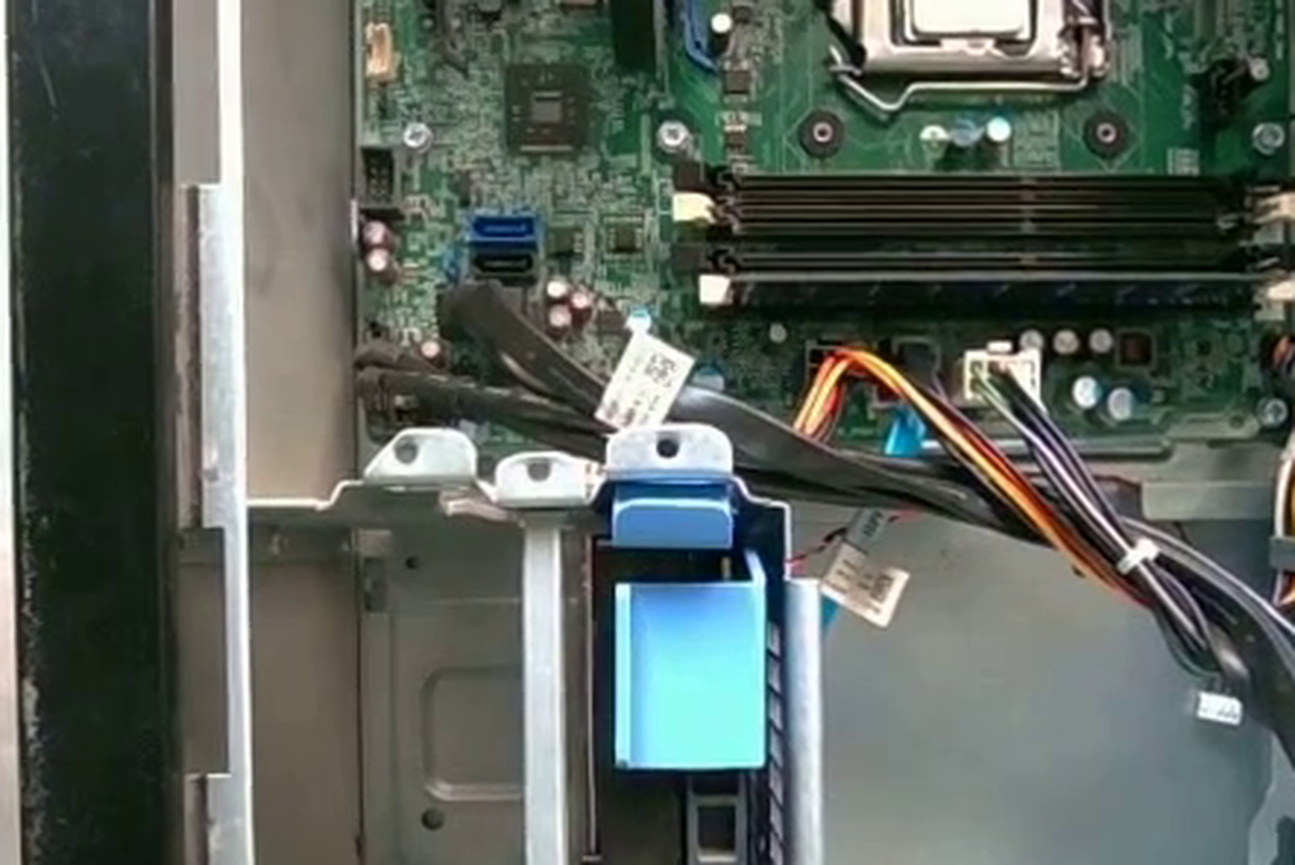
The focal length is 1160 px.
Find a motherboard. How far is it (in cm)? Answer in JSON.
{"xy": [941, 109], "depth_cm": 30.0}
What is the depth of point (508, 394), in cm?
24.5
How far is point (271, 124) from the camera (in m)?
0.24
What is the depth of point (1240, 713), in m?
0.32
